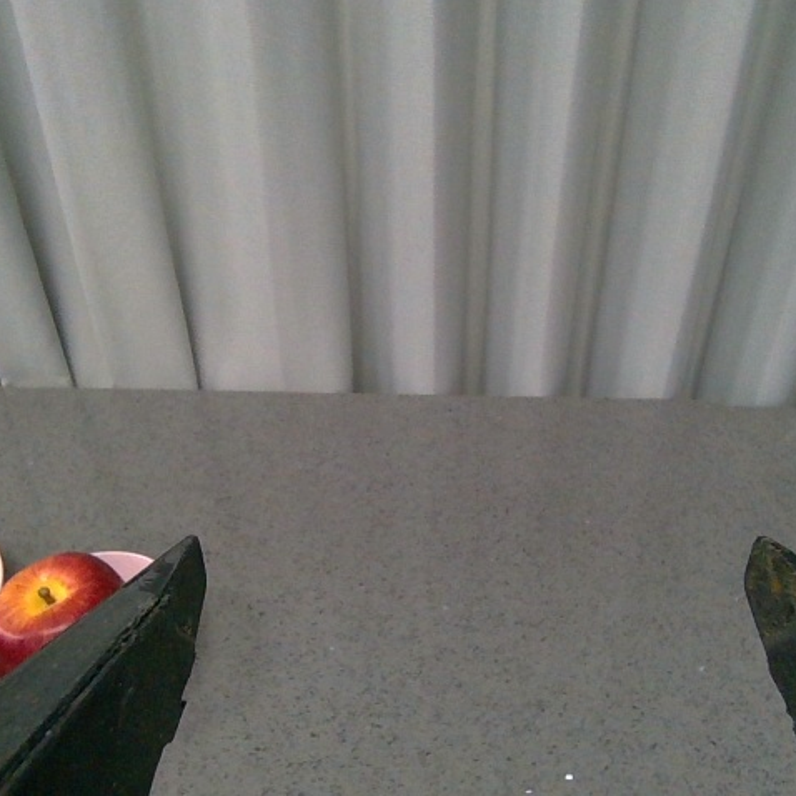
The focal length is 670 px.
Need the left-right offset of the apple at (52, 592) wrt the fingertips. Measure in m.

left by 0.203 m

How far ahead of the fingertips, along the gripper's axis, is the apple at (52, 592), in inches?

7.3 in

